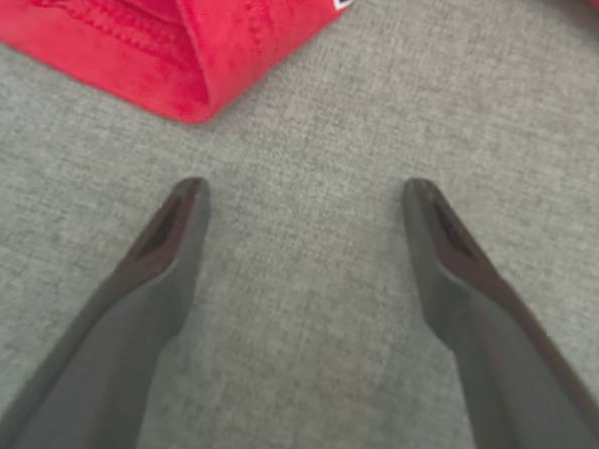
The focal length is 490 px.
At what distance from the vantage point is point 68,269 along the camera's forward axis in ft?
0.307

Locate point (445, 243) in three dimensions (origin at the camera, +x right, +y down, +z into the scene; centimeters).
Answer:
(2.5, 0.3, 8.4)

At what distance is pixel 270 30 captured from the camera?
0.092m

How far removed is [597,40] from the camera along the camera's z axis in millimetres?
106

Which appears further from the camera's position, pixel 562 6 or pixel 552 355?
pixel 562 6

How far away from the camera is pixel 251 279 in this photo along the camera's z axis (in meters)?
0.093

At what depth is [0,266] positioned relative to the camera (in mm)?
94

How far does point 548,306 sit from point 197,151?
0.242 ft

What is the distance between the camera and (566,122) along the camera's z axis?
10.2 centimetres

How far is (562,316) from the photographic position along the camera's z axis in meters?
0.094

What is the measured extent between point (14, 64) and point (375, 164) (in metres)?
0.083

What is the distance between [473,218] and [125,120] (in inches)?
2.88

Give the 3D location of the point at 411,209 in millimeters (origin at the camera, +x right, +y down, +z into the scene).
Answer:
(21, -3, 93)

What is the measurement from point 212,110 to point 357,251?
39mm

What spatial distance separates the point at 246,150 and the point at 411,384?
54mm

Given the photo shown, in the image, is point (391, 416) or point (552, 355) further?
point (391, 416)

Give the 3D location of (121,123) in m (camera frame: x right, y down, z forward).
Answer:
(-0.037, -0.021, 0.100)

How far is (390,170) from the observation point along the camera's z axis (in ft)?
0.322

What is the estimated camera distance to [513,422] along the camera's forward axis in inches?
2.55

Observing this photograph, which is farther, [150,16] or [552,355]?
[150,16]
